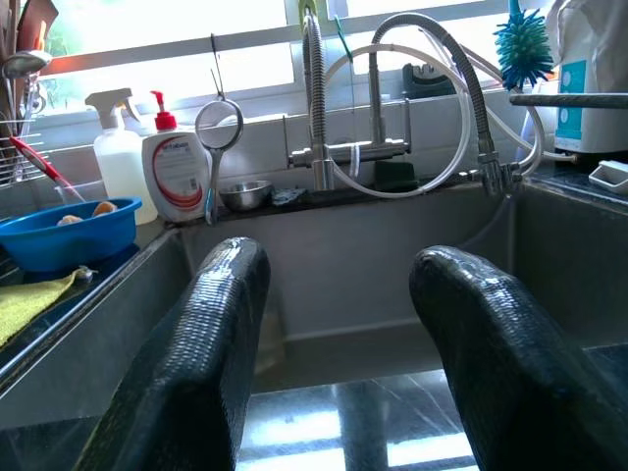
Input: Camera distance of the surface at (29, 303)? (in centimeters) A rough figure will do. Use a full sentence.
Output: From where the picture was taken, the surface at (29, 303) is about 36 centimeters away.
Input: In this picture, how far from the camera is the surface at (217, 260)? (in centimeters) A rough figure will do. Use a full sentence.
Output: In camera coordinates, the surface at (217, 260) has a depth of 8 centimeters.
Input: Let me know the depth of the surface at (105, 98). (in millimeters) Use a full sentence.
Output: In camera coordinates, the surface at (105, 98) has a depth of 575 millimeters.
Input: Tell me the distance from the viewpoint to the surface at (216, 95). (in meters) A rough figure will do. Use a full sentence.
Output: In camera coordinates, the surface at (216, 95) has a depth of 0.61 meters.
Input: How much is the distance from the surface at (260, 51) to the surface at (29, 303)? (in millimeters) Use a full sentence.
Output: The surface at (29, 303) lies at a distance from the surface at (260, 51) of about 482 millimeters.
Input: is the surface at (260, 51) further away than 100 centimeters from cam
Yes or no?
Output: no
